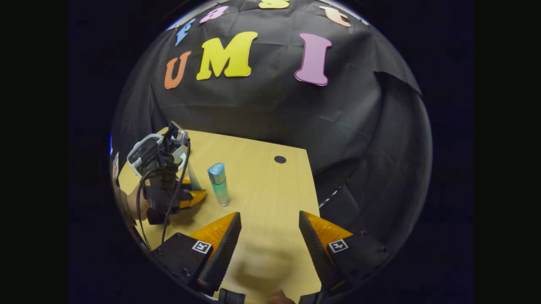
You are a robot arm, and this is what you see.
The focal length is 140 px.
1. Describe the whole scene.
A fisheye view looks over a light wooden table with a small teal and clear bottle-like item on it and black and orange equipment with cables at the left. Two black and orange gripper fingers reach in from the bottom. Behind the table hangs black cloth with large colourful letters on it.
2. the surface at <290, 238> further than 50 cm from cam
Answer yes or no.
no
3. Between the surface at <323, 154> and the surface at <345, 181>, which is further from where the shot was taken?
the surface at <345, 181>
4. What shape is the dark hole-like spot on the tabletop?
Round
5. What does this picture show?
It shows a gripper's view of a wooden table holding a small bottle-like container and some cabled equipment, in front of a black cloth with colourful letters.
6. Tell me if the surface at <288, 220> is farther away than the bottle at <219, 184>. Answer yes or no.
yes
